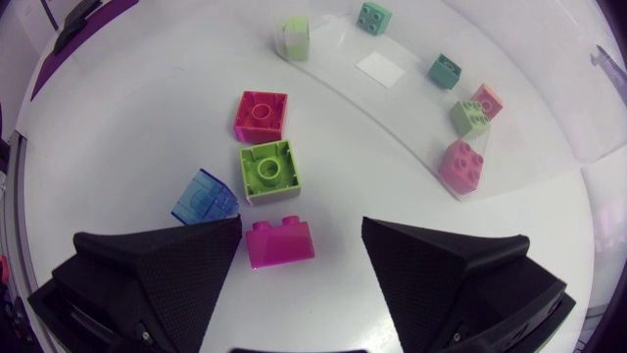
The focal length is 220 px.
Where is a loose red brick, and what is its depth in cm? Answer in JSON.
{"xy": [261, 112], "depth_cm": 15.0}
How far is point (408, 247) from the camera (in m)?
0.066
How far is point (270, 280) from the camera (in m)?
0.123
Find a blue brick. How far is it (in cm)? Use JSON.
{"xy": [204, 196], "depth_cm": 10.9}
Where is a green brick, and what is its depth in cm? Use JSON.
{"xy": [268, 169], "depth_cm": 13.6}
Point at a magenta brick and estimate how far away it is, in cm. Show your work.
Location: (281, 241)
Opposite edges: (246, 247), (310, 235)
Size in the image = √((310 - 246)² + (247 - 235)²) = 65 px
Physical size ≈ 3.2 cm
Depth = focal length × physical size / size in the image = 220 × 3.2 / 65 = 10.8 cm
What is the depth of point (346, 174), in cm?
15.5
